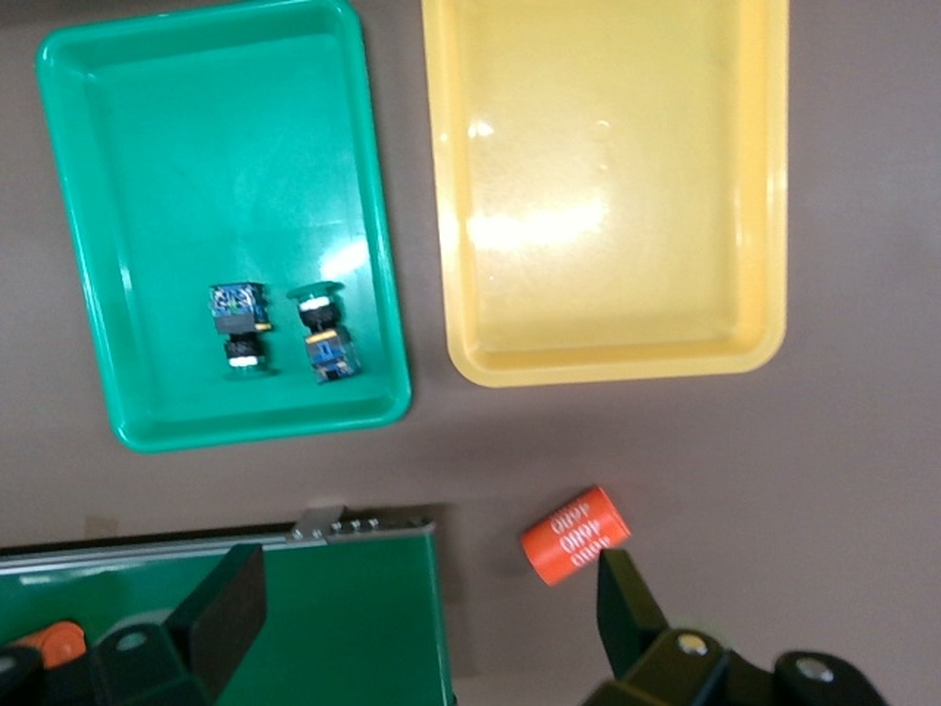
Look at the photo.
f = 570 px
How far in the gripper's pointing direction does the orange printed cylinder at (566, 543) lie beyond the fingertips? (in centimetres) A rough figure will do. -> 28 cm
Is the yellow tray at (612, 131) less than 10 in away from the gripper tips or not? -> no
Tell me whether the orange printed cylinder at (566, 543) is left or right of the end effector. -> right
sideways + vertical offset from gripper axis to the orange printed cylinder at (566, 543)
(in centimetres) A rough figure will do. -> right by 9 cm and down by 13 cm
